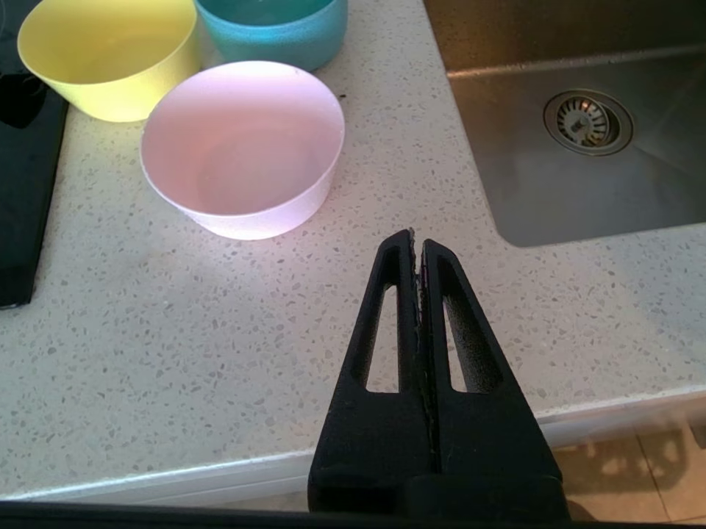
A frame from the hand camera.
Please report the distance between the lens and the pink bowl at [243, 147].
0.322 m.
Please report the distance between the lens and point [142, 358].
0.270 m.
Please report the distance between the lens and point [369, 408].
0.085 m.
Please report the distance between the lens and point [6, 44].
0.387 m.
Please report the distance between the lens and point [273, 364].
0.266 m.
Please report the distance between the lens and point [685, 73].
0.682 m.
